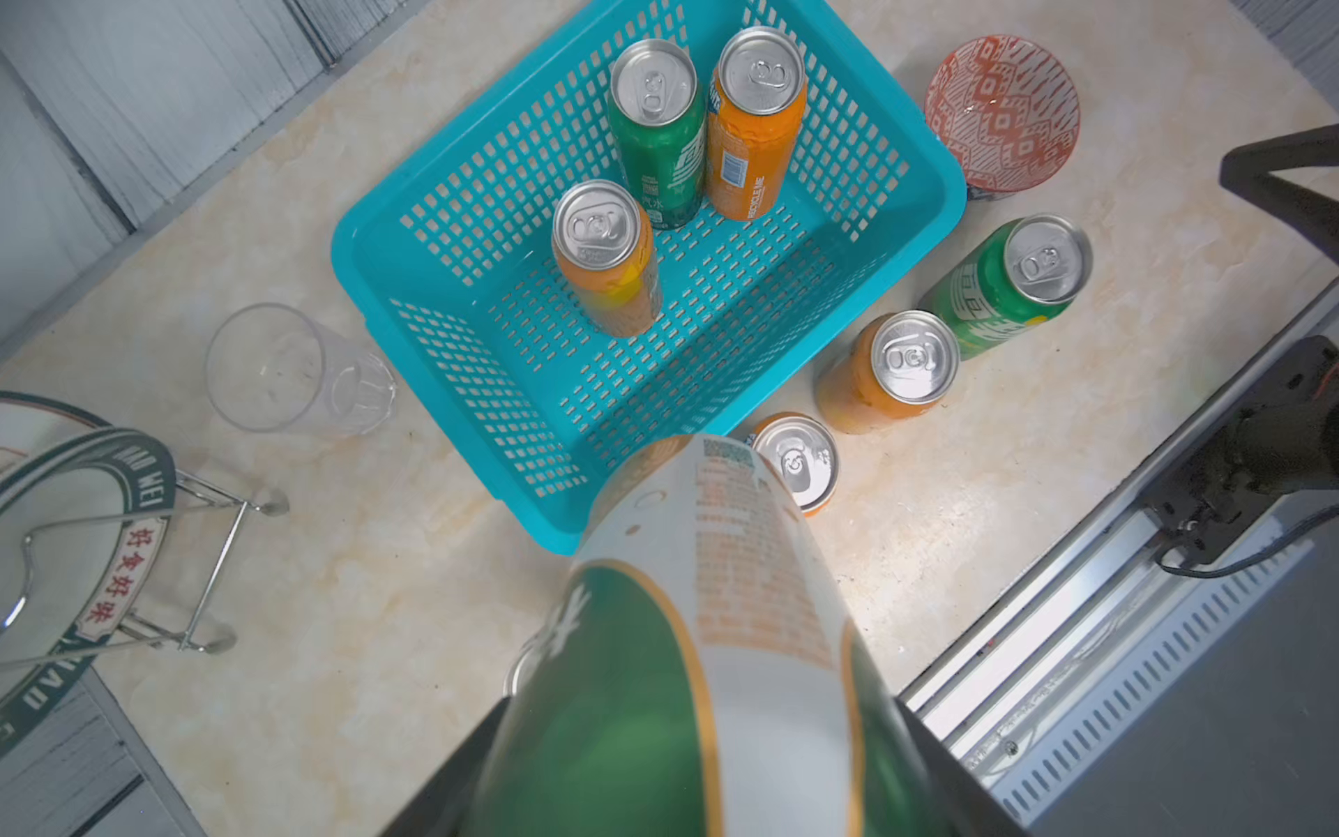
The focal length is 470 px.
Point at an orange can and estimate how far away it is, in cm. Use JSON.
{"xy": [755, 94], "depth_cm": 28.8}
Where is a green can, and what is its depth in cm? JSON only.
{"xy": [1025, 271], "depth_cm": 28.5}
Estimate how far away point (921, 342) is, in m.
0.283
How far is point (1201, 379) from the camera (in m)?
0.390
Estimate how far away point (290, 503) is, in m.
0.393
